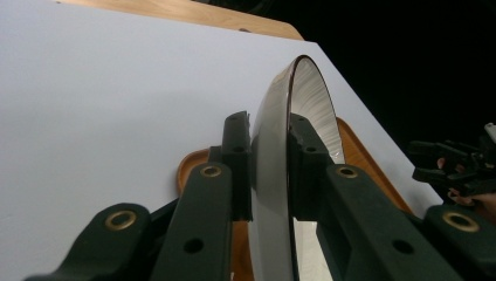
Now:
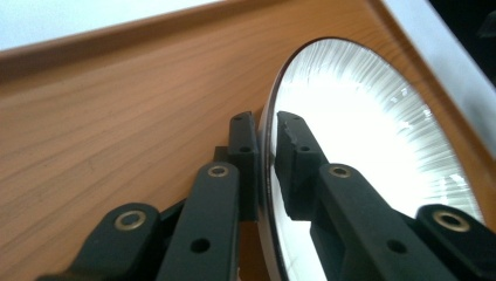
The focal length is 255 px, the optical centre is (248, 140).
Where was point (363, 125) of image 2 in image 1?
hidden
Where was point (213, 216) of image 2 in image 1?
on the gripper
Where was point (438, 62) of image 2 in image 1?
[389, 170]
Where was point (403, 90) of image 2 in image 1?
hidden
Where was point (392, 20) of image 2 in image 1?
[358, 144]
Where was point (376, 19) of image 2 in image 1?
[349, 143]
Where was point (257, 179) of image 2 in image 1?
on the gripper
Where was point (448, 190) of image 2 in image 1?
hidden
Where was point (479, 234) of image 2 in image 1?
on the gripper
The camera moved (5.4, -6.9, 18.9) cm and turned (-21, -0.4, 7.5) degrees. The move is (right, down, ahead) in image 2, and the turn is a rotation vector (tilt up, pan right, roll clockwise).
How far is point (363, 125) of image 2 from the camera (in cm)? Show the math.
In image 1: hidden, so can't triangulate
Depth ≈ 17.9 cm
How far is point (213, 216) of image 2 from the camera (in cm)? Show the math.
In image 1: it moves with the camera, so can't triangulate
Depth ≈ 5.9 cm
